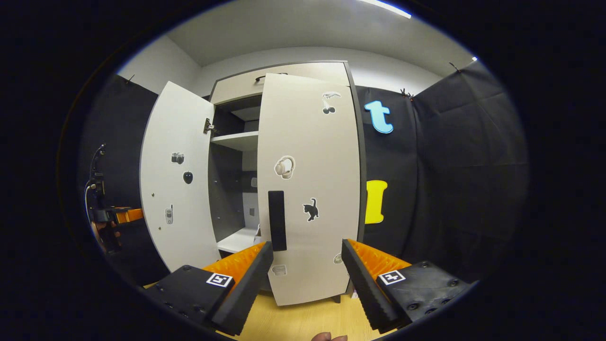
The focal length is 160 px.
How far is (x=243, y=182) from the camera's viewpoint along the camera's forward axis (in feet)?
2.38

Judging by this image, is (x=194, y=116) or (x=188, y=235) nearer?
(x=188, y=235)

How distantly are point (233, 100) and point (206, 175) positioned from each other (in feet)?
1.04

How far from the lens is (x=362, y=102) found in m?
0.90

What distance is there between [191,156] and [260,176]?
0.25 meters

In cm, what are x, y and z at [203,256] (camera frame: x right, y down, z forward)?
(-33.7, 31.4, 35.5)

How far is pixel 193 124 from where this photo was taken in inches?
14.21

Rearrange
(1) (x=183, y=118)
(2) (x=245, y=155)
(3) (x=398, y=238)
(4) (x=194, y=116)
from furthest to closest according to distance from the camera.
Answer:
(3) (x=398, y=238) → (2) (x=245, y=155) → (4) (x=194, y=116) → (1) (x=183, y=118)

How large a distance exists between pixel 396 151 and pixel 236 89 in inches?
39.52

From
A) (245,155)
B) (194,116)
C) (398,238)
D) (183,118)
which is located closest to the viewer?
(183,118)

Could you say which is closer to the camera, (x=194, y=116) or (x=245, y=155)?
(x=194, y=116)

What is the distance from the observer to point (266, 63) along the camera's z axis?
1006mm

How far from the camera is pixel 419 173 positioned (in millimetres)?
854

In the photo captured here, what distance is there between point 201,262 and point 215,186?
0.33 meters

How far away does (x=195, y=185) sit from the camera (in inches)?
15.26

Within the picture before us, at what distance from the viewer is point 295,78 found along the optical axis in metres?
0.36

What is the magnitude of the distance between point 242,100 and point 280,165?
33.9 cm

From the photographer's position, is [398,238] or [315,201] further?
[398,238]

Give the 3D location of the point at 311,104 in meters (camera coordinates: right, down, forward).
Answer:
(0.022, -0.213, 0.370)

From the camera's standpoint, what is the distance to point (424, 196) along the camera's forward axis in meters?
0.79

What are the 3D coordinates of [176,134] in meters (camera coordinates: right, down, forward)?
(-0.354, -0.125, 0.300)

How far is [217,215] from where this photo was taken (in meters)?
0.49

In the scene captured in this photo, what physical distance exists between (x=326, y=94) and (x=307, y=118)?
0.369ft
